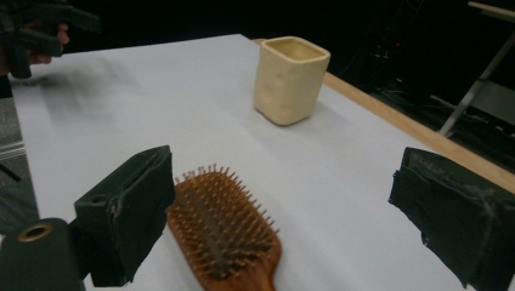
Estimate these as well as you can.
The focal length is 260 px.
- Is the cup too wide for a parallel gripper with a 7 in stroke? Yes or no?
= no
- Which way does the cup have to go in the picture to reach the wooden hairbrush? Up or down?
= down
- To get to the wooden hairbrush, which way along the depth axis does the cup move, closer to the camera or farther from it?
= closer
